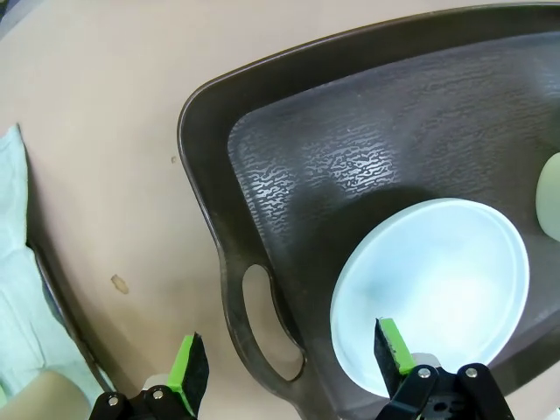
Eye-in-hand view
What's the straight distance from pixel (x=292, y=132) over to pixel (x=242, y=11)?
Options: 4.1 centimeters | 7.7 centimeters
7.7 centimeters
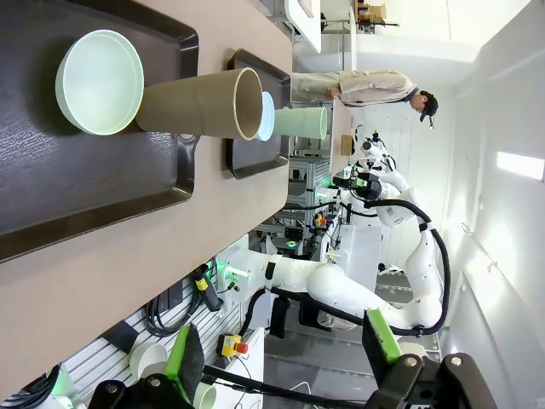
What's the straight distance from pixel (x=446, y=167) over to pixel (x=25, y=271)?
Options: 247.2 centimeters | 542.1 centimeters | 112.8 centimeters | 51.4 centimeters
542.1 centimeters
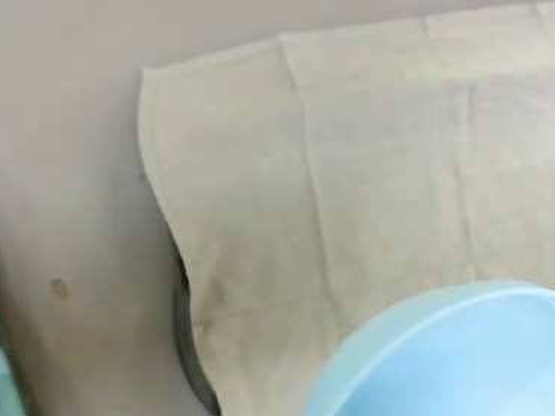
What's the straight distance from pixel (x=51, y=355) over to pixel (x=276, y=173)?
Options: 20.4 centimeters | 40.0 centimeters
20.4 centimeters
